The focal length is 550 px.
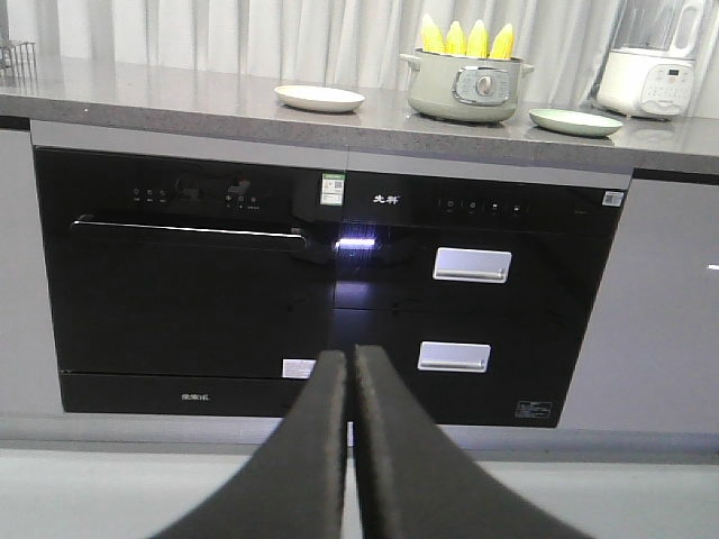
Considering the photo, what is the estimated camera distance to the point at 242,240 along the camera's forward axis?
3.692 ft

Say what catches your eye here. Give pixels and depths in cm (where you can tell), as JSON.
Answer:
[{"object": "pale green pot", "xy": [466, 90], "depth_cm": 113.0}, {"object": "green plate", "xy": [575, 121]}, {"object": "grey counter", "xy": [169, 96]}, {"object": "cream plate", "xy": [320, 98]}, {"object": "corn", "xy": [480, 42], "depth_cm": 127.6}]

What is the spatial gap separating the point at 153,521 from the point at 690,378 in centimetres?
127.3

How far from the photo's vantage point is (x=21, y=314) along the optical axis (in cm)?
116.1

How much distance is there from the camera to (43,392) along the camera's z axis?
1.246 metres

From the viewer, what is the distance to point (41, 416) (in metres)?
1.275

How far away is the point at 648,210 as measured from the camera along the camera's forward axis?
120.8 cm

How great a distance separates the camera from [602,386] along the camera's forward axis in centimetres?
136.1

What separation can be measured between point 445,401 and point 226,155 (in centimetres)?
77.2

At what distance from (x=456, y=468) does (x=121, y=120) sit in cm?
107.4

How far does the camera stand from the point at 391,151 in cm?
108.3

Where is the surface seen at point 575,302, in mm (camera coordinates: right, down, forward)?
(511, 124, 1258)

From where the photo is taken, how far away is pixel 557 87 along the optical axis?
1.729 metres

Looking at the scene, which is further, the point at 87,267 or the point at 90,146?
the point at 87,267

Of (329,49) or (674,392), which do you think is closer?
(674,392)

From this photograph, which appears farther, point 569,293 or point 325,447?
point 569,293

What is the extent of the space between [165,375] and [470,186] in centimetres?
78.1

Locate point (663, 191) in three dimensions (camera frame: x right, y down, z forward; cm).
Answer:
(66.9, -11.9, 119.3)
